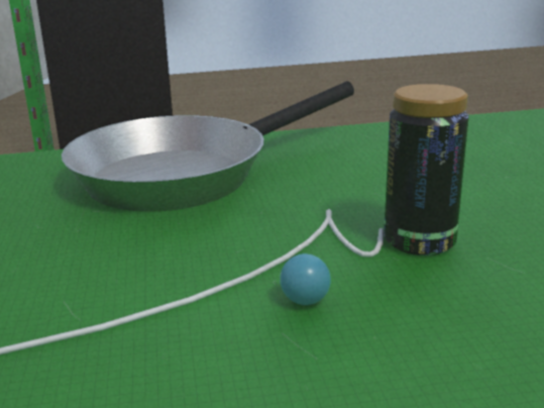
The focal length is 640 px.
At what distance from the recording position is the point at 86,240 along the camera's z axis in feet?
2.04

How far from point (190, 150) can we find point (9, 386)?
0.47 metres

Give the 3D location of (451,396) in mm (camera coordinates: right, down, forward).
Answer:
(113, 122, 418)

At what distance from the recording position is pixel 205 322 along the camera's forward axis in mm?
493

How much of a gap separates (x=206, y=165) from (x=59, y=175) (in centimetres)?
18.8

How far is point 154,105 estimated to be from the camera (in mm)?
2597

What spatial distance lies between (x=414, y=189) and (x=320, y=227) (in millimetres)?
111

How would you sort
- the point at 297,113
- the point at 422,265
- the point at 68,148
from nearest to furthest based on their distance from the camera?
the point at 422,265 < the point at 68,148 < the point at 297,113

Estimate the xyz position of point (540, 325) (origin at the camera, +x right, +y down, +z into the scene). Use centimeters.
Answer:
(19.6, 8.9, 48.7)

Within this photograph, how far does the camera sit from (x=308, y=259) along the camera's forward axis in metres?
0.50

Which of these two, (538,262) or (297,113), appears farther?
(297,113)

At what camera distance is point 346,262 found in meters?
0.58

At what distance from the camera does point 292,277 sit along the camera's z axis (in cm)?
49.5

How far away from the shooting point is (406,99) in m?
0.54

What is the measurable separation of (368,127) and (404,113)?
0.40 meters

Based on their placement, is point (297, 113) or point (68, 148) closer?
point (68, 148)

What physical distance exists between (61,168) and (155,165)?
12.8 cm

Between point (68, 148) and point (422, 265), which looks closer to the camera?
point (422, 265)

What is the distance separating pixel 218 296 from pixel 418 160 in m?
0.20

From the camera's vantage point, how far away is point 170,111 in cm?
261.9

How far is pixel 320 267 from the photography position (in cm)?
49.9

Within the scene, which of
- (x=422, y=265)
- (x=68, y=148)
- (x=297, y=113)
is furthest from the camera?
(x=297, y=113)

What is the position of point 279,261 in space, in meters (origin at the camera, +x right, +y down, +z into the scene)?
(0.006, 0.051, 0.573)
